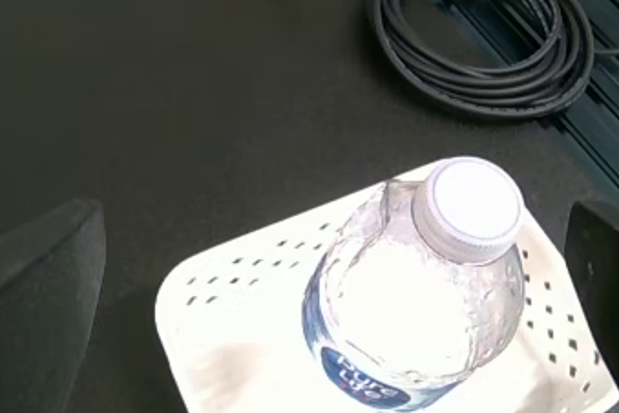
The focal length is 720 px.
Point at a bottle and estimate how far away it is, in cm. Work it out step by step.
Pixel: (417, 289)
Endpoints: (354, 213), (496, 355)
Apparent span = sqrt((496 - 354)^2 + (355 - 213)^2) = 201 px
Actual span: about 6.1 cm
Distance = focal length * actual span / apparent span = 720 * 6.1 / 201 = 21.9 cm
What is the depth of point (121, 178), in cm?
40.2
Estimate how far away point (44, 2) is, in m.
0.473
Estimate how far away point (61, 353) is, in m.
0.088
